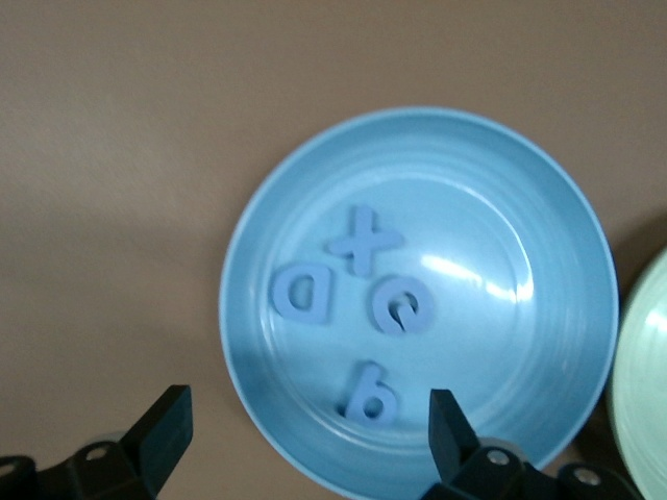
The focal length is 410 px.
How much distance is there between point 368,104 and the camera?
22.3cm

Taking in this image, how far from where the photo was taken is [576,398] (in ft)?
0.660

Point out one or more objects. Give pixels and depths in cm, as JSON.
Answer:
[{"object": "blue plate", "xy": [521, 344], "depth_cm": 21.8}]

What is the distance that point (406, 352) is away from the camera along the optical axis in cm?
21.5

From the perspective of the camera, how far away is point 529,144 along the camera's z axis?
19.9 cm

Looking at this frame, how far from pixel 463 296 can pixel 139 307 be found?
17.5 centimetres

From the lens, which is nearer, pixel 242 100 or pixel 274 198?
pixel 274 198

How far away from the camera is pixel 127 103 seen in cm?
21.7

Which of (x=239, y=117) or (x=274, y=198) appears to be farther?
(x=239, y=117)

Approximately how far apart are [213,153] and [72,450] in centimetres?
17.7

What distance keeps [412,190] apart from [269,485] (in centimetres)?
17.8

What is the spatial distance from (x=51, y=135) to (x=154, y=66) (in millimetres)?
67

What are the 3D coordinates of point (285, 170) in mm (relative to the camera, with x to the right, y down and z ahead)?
(-25, -40, 194)

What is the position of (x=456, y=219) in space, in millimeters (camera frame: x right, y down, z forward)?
(65, -19, 217)

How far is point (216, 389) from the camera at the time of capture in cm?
21.8

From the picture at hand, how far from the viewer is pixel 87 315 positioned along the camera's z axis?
0.216 metres

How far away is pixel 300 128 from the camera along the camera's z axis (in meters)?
0.221
